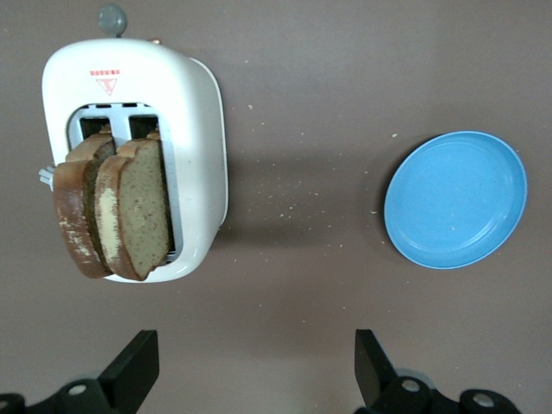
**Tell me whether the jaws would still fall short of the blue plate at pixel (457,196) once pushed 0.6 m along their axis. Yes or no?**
no

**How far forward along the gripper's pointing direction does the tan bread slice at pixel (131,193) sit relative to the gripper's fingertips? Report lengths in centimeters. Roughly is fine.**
The forward distance from the fingertips along the gripper's pointing direction to the tan bread slice at pixel (131,193) is 9 cm.

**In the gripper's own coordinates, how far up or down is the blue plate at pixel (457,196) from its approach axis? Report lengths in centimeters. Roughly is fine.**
The TCP, moving up or down in the tool frame to center on the blue plate at pixel (457,196), needs to go 6 cm up.

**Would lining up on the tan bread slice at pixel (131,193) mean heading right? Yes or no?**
no

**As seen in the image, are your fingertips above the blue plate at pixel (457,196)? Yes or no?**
No.

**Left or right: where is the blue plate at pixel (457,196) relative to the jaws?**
To reach the blue plate at pixel (457,196), the hand has to go right.

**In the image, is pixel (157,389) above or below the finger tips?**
In the image, pixel (157,389) is below the finger tips.

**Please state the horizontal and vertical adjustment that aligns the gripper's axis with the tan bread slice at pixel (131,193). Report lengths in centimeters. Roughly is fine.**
The sideways and vertical offset from the gripper's axis to the tan bread slice at pixel (131,193) is 10 cm to the left and 7 cm up.

